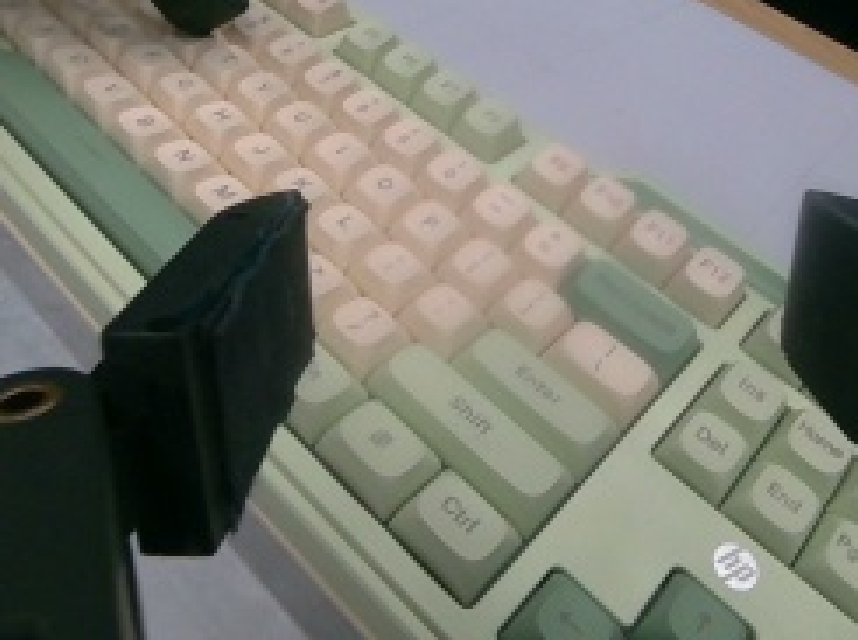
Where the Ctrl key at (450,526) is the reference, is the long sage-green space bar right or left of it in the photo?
left
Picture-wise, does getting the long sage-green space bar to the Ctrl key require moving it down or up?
down
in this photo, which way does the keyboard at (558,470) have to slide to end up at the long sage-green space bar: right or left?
left
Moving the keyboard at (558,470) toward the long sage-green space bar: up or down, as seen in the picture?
up
